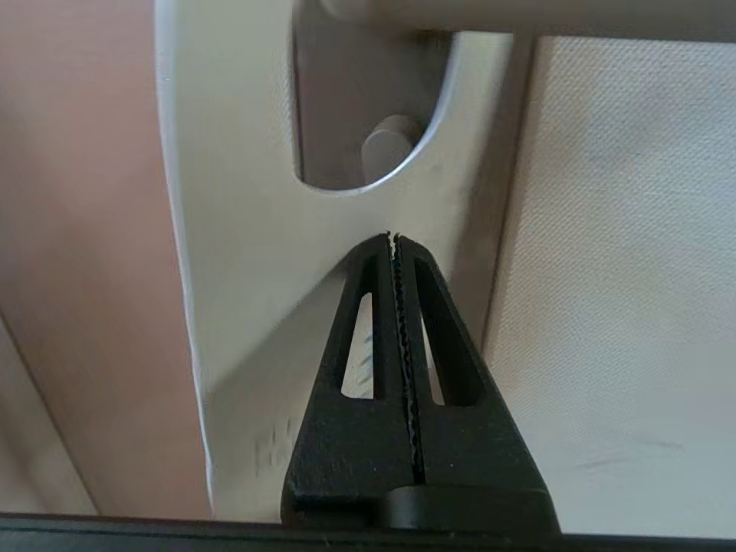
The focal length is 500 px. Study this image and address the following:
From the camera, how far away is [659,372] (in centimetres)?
19.8

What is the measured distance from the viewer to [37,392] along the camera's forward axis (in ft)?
1.61

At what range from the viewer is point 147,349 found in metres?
0.40

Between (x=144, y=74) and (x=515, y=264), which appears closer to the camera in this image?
(x=515, y=264)

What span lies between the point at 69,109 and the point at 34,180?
0.251 feet

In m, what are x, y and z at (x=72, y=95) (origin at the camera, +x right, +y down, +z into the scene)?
(-0.184, -0.112, 0.296)

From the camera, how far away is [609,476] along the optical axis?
0.23 metres

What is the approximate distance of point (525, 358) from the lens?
0.21 m

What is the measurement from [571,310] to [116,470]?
53.2 centimetres

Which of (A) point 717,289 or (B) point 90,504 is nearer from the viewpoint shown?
(A) point 717,289

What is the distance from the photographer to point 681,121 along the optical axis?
15.0 centimetres

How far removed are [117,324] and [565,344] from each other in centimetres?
34.8

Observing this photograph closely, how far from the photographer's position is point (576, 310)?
0.20m

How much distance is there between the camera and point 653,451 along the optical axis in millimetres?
217

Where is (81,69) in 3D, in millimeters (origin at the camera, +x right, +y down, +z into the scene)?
(-171, -123, 284)

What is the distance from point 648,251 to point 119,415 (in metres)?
0.48

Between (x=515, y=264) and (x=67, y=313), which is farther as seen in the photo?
(x=67, y=313)
